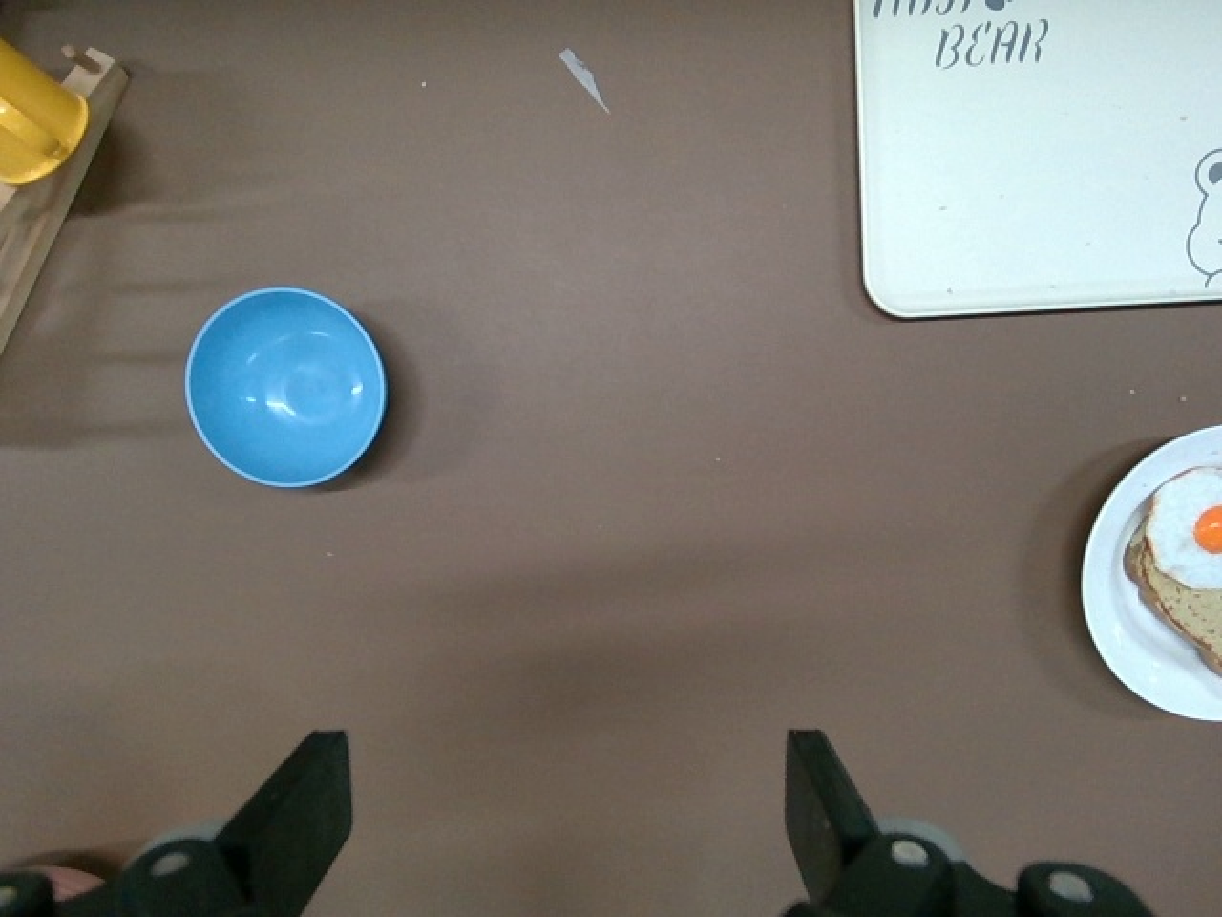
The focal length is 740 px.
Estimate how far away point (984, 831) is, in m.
0.581
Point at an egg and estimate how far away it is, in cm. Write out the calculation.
Location: (1186, 511)
Opposite edges: (1183, 472), (1183, 585)
Size in the image = 585 - 472 = 113 px
Actual size ≈ 8.4 cm
Depth = focal length * actual size / size in the image = 740 * 8.4 / 113 = 55.0 cm
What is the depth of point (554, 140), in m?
0.535
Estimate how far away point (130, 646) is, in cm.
56.3
